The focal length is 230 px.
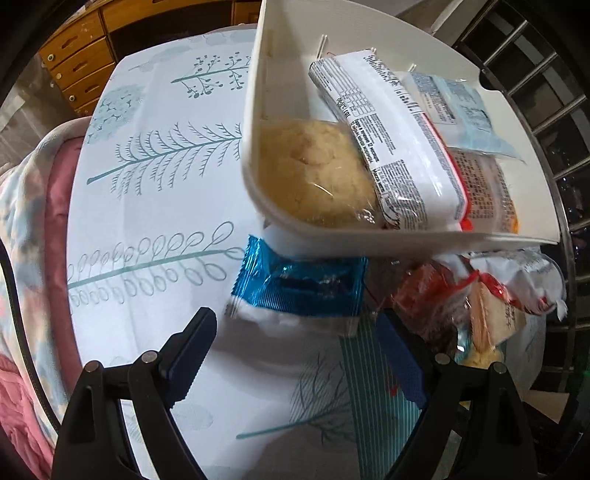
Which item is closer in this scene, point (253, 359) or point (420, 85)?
point (253, 359)

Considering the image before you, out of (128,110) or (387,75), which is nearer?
(387,75)

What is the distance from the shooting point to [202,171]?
14.6 cm

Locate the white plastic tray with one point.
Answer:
[258, 110]

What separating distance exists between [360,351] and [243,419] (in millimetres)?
93

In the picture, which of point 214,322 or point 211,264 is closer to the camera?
point 214,322

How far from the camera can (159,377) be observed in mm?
60

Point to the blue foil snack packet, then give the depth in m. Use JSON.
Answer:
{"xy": [299, 287], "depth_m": 0.127}

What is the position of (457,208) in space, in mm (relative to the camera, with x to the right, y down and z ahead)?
(91, -23, 101)

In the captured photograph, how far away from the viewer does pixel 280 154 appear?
0.122m

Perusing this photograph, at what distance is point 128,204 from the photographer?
0.431ft

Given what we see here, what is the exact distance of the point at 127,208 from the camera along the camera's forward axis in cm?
13.1

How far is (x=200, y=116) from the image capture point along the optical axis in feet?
0.504

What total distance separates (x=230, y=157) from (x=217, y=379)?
0.152 meters

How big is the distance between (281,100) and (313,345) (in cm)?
19.0

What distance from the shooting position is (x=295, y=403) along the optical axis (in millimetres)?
127

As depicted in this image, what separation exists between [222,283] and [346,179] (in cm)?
9.6

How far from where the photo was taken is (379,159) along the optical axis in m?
0.114

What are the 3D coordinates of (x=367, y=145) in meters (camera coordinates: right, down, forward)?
(0.043, -0.060, 0.116)
